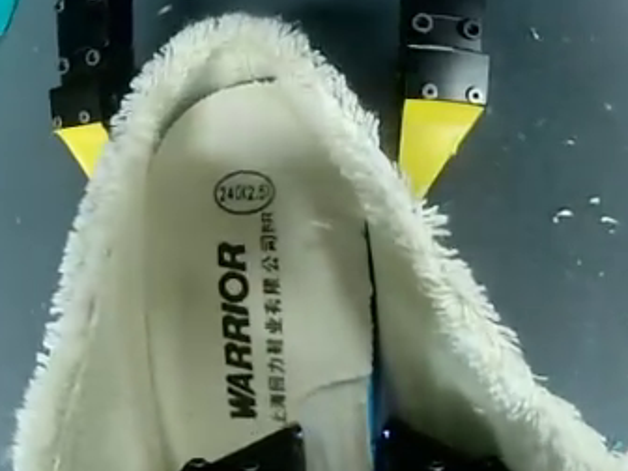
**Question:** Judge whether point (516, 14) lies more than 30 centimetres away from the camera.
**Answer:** Nope

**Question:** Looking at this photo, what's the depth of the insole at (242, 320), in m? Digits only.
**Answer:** 0.106

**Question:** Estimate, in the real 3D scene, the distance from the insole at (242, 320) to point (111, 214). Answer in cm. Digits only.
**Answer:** 4.6

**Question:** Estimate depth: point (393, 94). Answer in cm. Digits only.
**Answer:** 12.7

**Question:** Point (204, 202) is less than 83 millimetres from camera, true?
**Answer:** Nope

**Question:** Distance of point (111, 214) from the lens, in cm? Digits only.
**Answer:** 8.9

